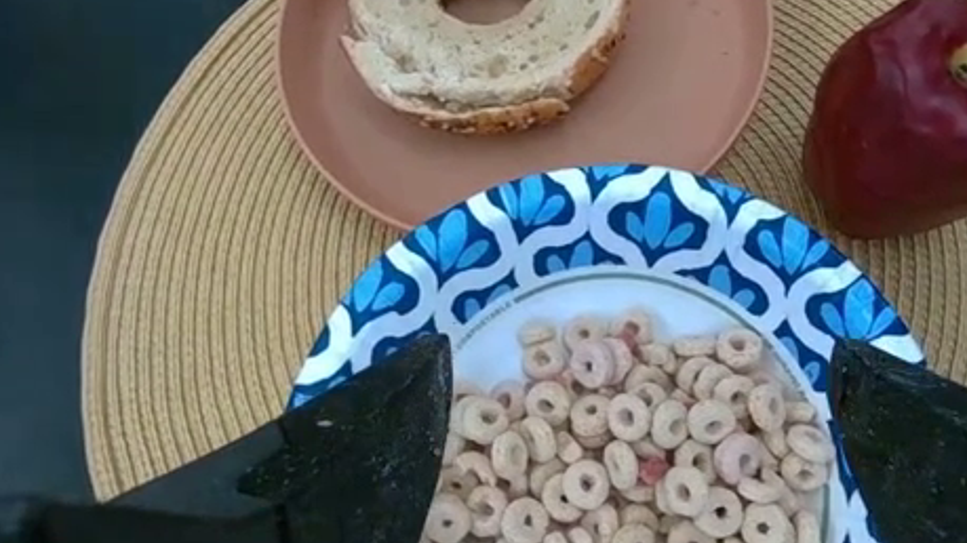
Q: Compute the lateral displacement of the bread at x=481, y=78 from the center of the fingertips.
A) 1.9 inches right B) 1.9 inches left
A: B
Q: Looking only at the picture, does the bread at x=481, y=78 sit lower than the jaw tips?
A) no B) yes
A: A
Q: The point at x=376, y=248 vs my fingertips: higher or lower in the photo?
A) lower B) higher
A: B
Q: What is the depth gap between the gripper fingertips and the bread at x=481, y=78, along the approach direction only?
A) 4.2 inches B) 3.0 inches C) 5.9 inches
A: C
